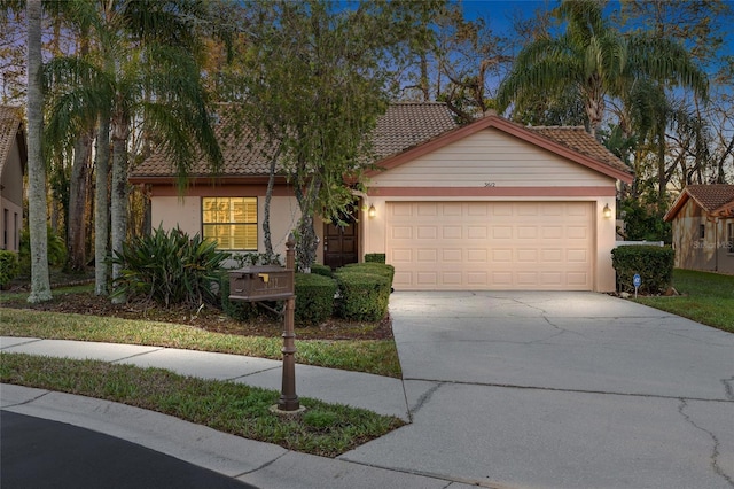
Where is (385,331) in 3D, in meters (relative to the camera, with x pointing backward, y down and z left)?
(-9.84, 1.38, -0.30)

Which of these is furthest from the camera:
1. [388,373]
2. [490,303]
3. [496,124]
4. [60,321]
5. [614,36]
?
[614,36]

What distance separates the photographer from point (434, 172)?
52.1ft

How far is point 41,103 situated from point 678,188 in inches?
1428

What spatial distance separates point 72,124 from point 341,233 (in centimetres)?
793

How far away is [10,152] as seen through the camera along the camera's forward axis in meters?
23.1

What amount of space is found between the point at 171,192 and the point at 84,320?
23.1 feet

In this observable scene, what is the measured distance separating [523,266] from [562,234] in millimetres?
1307

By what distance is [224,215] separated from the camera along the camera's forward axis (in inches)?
664

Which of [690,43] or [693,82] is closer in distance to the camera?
[693,82]

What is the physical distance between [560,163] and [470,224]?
2.74m

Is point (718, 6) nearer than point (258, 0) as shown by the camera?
No

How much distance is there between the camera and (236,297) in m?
5.29

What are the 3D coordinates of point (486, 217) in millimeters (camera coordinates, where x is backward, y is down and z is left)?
(-16094, -703, -3124)

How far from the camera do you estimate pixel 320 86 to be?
1062 centimetres

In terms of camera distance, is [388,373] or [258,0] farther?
[258,0]

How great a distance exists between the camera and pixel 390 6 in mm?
10625

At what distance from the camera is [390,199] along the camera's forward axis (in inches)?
624

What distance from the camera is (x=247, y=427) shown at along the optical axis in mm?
4902

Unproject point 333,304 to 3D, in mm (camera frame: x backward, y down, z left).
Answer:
(-10375, 1012, 569)

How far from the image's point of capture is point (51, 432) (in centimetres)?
509

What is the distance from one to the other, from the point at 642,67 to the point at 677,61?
1.12m

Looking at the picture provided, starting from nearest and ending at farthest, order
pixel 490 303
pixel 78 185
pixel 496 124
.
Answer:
pixel 490 303, pixel 496 124, pixel 78 185
